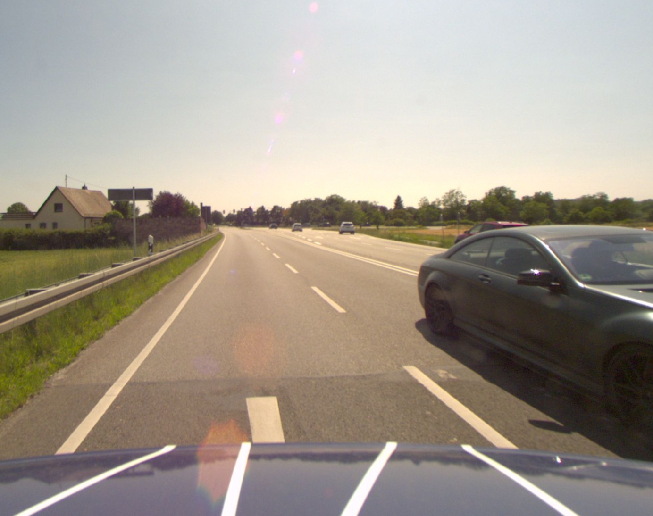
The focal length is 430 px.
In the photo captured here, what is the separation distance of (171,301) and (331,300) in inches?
141

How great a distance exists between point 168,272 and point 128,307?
520 cm

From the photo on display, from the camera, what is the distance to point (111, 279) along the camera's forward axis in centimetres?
768

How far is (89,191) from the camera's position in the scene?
2365 inches

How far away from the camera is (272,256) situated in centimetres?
2170

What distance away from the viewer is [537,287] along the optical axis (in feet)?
16.2

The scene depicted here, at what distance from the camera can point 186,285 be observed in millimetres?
11739

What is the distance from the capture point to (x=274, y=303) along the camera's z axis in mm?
9086

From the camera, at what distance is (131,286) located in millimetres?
9633

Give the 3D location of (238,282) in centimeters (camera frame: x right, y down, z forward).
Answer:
(-262, 71, 1225)

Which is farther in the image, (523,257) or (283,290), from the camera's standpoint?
(283,290)

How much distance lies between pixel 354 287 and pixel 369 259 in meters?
7.91

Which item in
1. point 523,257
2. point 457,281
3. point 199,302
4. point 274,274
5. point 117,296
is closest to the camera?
point 457,281

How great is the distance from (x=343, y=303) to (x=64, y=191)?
59147 mm

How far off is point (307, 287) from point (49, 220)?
192 ft

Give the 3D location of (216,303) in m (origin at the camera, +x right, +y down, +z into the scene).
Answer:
(-2.40, 0.96, 8.97)

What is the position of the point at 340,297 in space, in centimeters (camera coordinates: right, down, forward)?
(21, 87, 978)

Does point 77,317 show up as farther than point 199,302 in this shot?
No

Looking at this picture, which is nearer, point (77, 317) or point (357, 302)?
point (77, 317)

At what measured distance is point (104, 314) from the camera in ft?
23.0

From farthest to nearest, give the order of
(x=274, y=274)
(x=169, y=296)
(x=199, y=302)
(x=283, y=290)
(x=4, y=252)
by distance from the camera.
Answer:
(x=4, y=252) → (x=274, y=274) → (x=283, y=290) → (x=169, y=296) → (x=199, y=302)

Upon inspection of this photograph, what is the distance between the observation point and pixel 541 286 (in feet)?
16.0

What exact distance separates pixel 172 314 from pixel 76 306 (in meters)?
2.08
